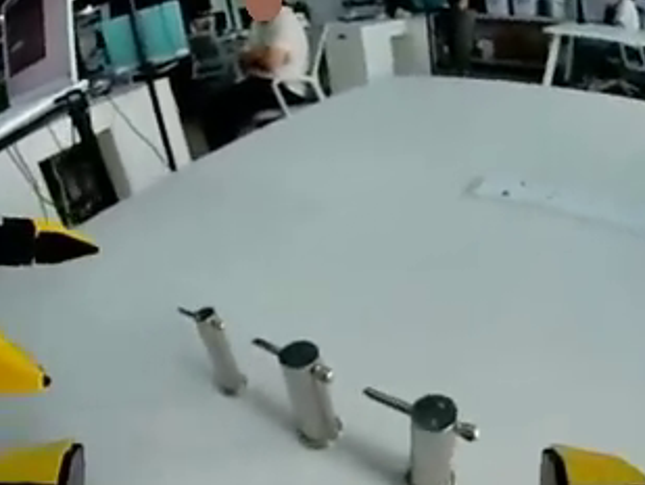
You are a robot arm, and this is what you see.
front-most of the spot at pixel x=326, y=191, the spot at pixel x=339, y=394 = the spot at pixel x=339, y=394
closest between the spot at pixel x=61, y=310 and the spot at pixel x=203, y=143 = the spot at pixel x=61, y=310
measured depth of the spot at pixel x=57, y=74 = 23.8 inches
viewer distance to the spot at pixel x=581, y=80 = 132.6 inches
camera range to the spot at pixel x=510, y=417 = 8.6 inches
